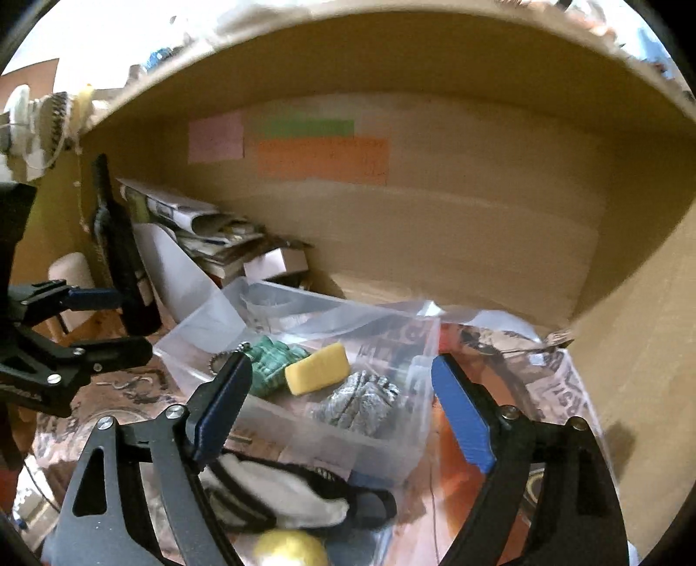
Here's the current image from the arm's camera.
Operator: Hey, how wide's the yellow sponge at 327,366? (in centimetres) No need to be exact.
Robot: 3 centimeters.
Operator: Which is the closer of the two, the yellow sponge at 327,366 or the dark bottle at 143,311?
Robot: The yellow sponge.
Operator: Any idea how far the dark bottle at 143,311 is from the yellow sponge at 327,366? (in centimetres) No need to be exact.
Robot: 30 centimeters.
